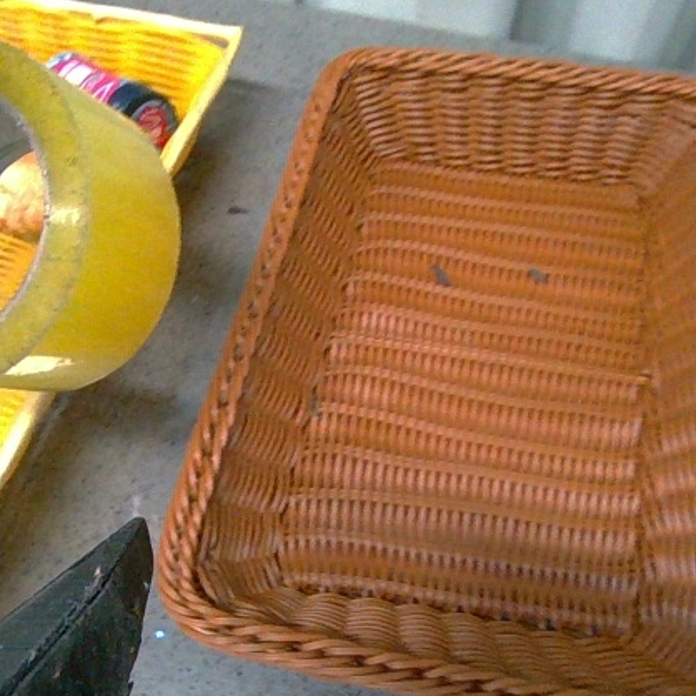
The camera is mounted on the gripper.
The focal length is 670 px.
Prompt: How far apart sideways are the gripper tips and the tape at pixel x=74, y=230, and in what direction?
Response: 0.089m to the left

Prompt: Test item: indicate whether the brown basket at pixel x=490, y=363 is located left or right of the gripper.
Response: Right

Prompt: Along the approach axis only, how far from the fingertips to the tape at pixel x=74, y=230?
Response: 0.109m

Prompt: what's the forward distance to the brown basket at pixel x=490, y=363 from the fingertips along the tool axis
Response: 0.237m

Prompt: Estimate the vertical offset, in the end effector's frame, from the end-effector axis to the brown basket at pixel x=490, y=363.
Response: 0.096m down

